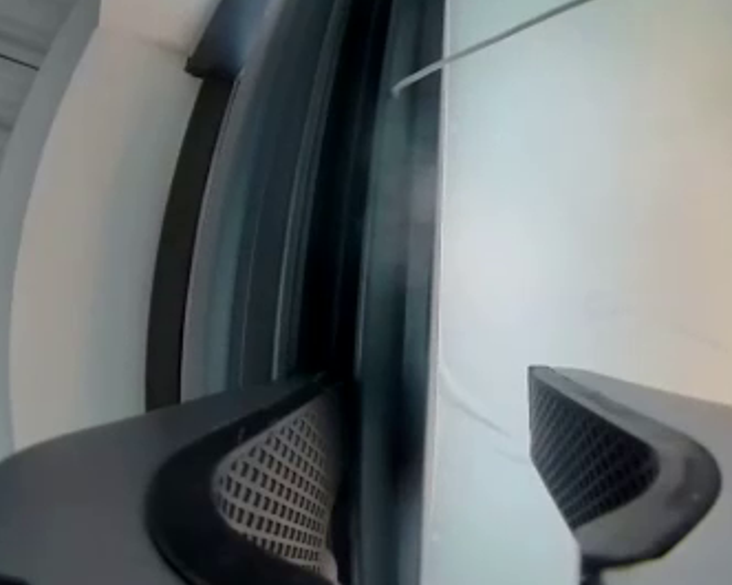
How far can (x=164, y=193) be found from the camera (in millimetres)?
694

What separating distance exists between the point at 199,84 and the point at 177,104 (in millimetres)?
76

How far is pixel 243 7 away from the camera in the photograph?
1.517ft

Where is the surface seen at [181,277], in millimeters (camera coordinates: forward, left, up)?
(699, 391, 21)

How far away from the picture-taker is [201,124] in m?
0.697

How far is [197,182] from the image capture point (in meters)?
0.699

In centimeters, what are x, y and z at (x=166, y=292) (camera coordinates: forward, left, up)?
(69.6, 42.4, -1.3)

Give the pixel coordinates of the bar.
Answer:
(391, 208)

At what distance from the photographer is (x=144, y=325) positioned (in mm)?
694

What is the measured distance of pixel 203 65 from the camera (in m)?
0.645

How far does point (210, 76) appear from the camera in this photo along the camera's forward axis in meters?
0.686

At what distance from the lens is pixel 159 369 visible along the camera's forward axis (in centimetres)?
69.7
